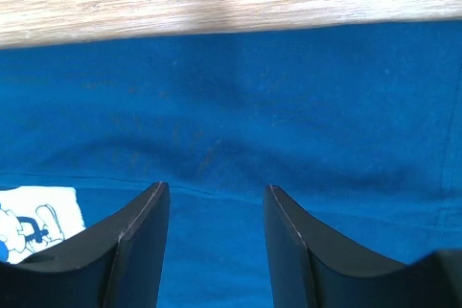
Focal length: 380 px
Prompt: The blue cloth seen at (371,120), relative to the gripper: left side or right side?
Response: right

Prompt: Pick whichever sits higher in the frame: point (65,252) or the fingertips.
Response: the fingertips

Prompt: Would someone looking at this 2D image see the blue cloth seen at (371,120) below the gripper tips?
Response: no

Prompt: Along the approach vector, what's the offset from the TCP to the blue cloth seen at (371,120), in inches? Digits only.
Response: 2.9

